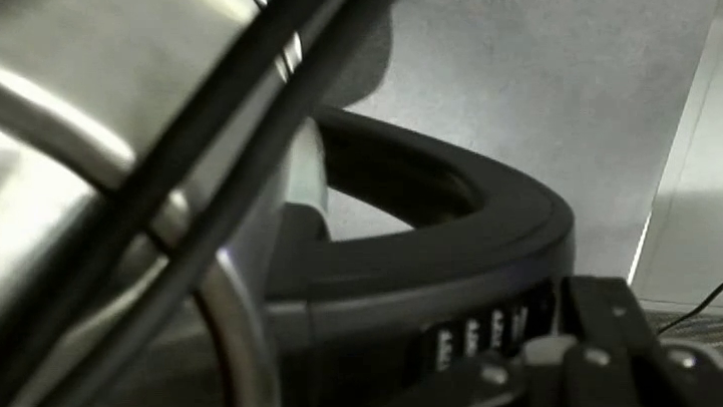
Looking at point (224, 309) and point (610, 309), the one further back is point (610, 309).
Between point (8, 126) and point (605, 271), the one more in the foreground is point (8, 126).
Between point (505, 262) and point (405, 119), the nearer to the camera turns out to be point (505, 262).
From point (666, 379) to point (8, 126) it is 10.4 centimetres.
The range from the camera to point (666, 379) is 11.5 centimetres.
